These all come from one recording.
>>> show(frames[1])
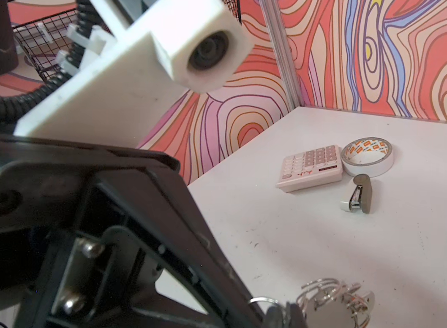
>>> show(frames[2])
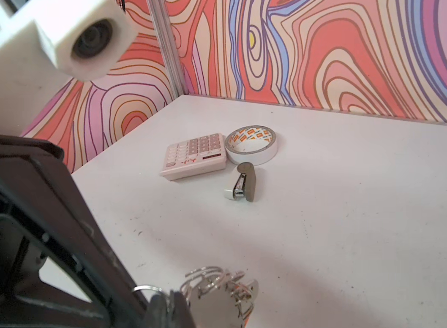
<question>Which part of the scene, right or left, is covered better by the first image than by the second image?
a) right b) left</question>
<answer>b) left</answer>
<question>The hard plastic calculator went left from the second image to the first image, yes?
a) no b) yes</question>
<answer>a) no</answer>
